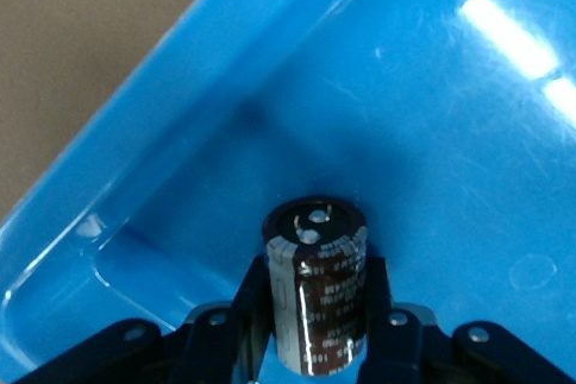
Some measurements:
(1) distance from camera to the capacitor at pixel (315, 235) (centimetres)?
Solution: About 13.1 centimetres
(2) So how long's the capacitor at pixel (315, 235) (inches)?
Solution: About 2.1 inches
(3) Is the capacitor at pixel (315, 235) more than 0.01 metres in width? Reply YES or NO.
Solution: YES
